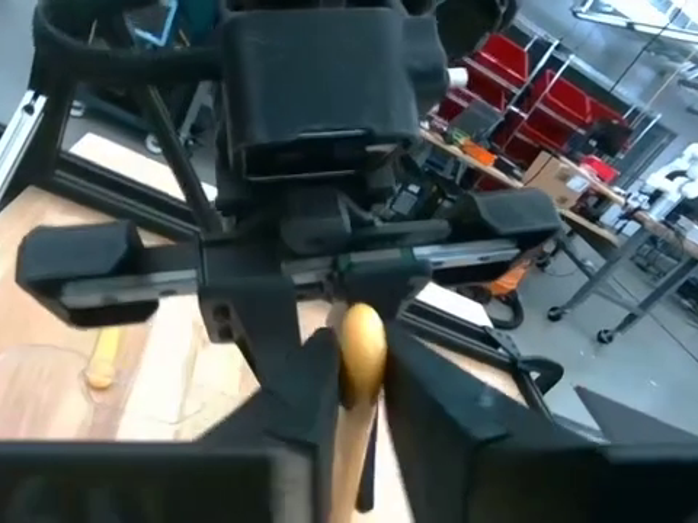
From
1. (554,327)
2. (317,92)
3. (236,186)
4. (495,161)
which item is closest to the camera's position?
(317,92)

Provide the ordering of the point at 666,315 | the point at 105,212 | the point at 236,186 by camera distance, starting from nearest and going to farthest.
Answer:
1. the point at 236,186
2. the point at 105,212
3. the point at 666,315

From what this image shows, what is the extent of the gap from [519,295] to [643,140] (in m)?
1.969

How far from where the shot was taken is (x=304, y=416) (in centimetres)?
6.4

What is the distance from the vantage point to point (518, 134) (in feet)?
12.191

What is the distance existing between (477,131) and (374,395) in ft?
11.941

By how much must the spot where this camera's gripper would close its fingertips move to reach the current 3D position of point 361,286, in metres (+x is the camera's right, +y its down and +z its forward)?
(0.002, -0.011, 0.045)

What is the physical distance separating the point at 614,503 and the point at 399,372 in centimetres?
5.1

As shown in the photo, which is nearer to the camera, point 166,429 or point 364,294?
point 364,294

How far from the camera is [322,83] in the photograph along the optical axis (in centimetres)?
11.2

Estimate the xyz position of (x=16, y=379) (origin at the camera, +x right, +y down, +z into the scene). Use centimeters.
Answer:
(-24.5, 8.8, 32.6)

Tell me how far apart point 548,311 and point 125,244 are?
376.1cm

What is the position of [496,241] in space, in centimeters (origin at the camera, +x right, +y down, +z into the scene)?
(5.5, -0.7, 18.1)

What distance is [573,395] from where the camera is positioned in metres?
2.762

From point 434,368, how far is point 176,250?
4.10 inches

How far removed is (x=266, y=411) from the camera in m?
0.065

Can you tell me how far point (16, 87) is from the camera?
6.701ft

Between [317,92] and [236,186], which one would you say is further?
[236,186]

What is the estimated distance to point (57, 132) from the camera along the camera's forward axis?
47.2 cm

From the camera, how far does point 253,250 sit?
14.9cm

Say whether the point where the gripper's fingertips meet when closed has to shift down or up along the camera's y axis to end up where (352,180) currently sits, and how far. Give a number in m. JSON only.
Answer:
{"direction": "up", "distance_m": 0.044}

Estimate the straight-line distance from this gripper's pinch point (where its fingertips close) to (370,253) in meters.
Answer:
0.057

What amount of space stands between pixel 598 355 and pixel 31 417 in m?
3.669

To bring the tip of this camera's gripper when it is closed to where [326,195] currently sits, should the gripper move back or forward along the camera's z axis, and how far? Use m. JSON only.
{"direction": "forward", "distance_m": 0.041}

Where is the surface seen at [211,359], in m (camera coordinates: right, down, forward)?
(-0.133, 0.094, 0.444)

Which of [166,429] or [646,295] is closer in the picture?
[166,429]

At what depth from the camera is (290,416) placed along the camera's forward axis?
0.209ft
